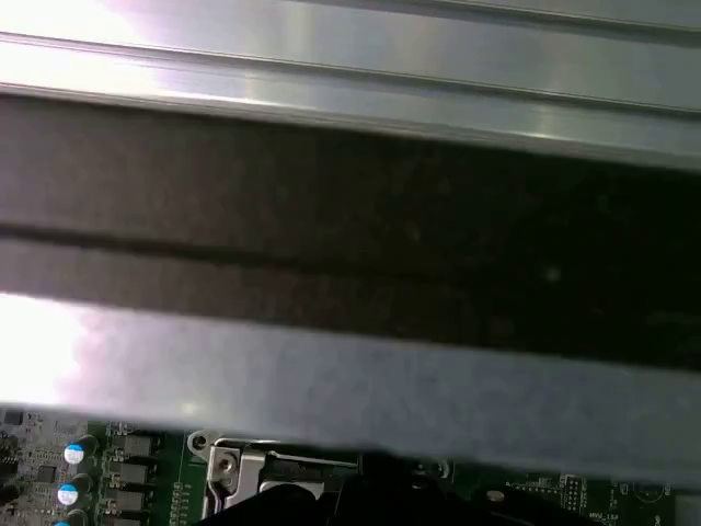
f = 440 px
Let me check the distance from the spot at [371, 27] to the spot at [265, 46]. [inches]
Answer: ~2 inches
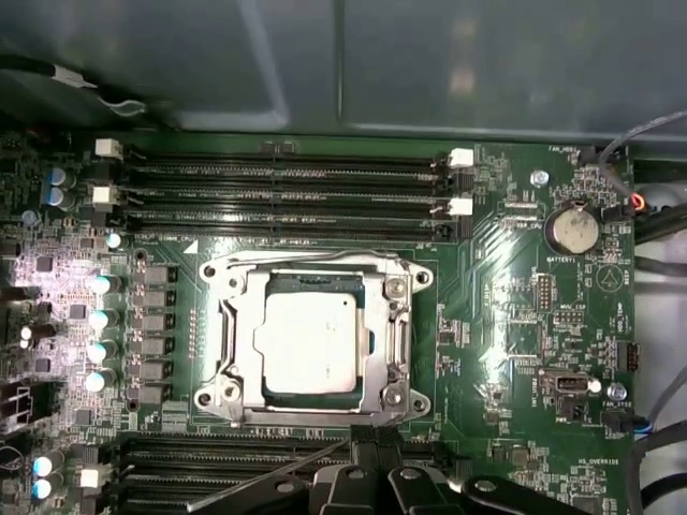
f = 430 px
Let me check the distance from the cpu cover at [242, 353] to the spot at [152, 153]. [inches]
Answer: ~4 inches
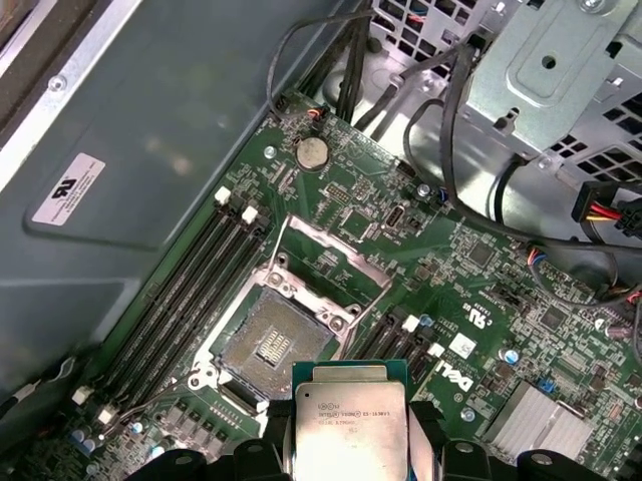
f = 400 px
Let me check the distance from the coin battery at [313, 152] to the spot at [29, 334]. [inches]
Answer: ~7 inches
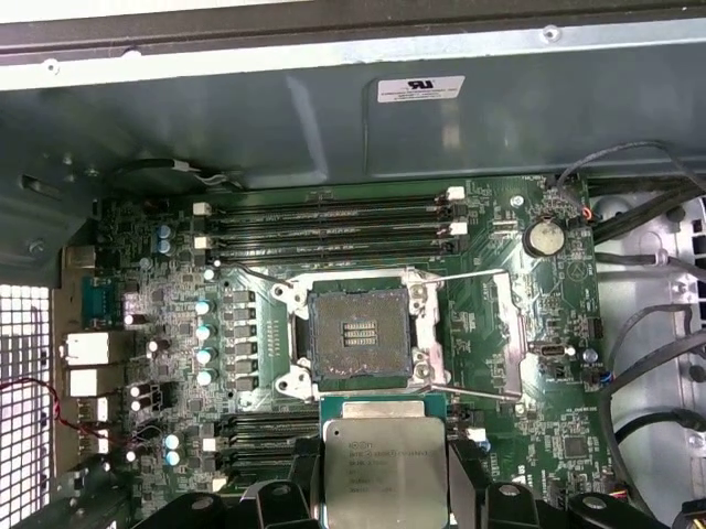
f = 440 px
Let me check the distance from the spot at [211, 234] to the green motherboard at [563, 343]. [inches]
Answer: ~9 inches
